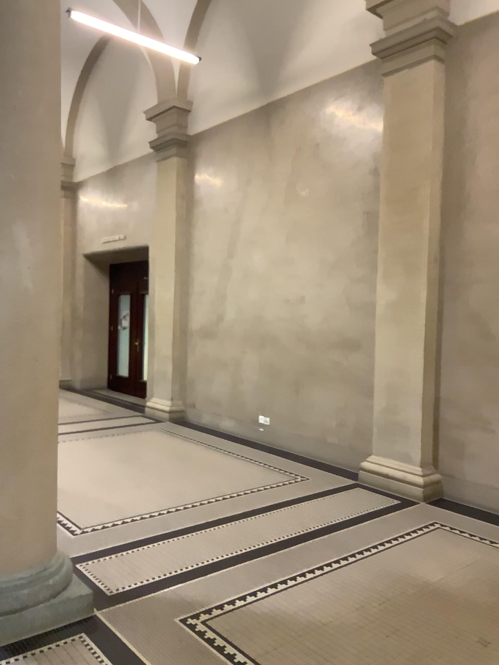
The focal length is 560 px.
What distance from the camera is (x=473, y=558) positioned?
3754mm

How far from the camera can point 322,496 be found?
4.96 metres

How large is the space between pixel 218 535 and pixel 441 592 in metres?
1.53

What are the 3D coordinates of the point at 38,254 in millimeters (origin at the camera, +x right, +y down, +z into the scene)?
(-1057, -357, 2820)

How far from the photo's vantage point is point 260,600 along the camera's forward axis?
3.12 m

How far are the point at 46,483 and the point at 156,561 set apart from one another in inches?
40.4

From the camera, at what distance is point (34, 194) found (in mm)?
2789

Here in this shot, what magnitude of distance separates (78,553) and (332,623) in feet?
5.60

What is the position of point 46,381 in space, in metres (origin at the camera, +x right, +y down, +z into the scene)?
(-1.05, 0.29, 2.89)

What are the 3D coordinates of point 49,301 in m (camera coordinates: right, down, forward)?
(-1.03, -0.12, 2.88)

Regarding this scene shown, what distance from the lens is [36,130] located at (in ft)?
9.16

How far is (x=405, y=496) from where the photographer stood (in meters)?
4.99

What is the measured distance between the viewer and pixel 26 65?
9.05ft

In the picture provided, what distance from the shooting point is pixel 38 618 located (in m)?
2.79

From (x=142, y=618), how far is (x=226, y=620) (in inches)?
17.1

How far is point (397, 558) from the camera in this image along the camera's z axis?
370cm
